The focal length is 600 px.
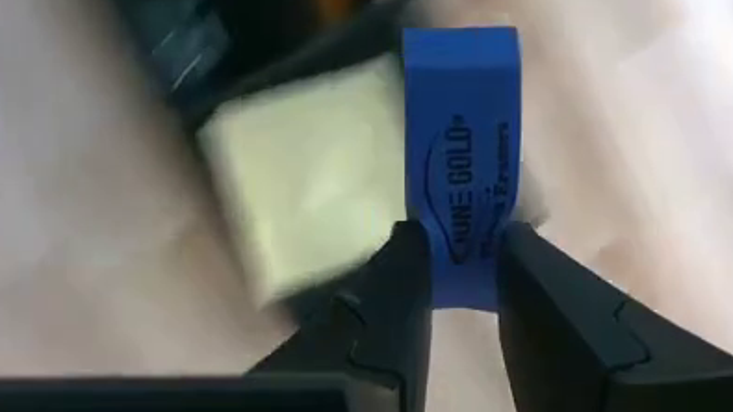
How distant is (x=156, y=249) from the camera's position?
0.25 meters

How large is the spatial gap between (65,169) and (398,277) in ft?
0.65

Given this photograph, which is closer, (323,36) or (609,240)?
(323,36)

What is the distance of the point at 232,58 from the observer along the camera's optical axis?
0.24 meters

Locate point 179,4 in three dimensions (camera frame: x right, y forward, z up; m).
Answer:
(-0.072, 0.234, 0.078)

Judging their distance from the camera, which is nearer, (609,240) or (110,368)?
(110,368)

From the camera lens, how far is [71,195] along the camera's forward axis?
23.9 cm

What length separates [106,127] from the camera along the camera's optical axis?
0.24 meters

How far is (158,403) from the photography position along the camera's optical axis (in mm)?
36

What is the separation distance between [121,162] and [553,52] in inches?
8.15

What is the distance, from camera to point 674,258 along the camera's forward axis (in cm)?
33.0

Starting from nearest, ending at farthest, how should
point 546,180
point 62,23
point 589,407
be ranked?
point 589,407 < point 62,23 < point 546,180

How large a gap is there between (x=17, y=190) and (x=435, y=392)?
0.20m

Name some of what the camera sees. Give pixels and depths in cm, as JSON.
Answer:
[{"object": "small blue eraser", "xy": [459, 138], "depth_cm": 9.8}]

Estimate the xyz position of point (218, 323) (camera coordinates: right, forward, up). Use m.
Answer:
(-0.061, 0.261, -0.048)

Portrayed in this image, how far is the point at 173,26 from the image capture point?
0.771ft

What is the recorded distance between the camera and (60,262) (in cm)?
24.1

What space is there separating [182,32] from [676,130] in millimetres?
262
